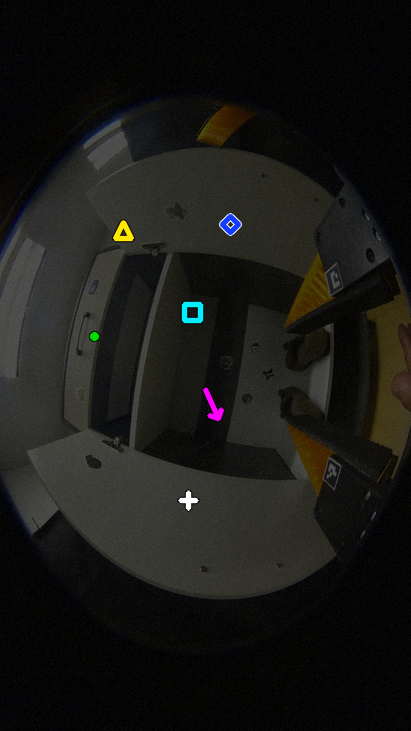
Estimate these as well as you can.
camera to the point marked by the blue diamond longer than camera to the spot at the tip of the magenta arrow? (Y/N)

N.

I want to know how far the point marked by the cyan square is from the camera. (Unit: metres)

0.622 m.

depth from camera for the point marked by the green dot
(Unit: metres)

0.346 m.

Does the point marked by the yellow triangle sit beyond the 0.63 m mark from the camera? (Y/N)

N.

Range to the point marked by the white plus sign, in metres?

0.217 m.

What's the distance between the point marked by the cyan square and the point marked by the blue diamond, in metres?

0.395 m.

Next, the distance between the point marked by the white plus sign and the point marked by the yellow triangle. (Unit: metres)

0.518 m.

